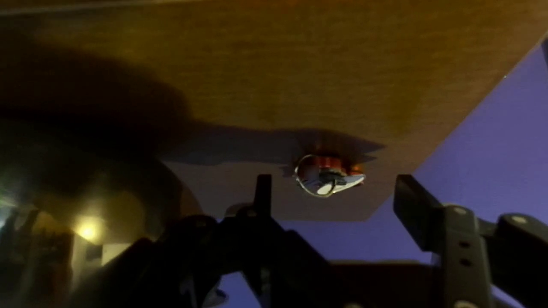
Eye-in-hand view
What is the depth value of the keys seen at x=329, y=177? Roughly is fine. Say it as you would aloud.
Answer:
one hundred sixty-three millimetres
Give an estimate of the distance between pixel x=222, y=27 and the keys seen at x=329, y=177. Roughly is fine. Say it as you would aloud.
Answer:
one hundred four millimetres
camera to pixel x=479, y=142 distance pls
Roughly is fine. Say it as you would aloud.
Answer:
four hundred sixty-one millimetres
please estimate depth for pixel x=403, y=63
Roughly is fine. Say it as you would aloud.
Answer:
eighty-nine millimetres
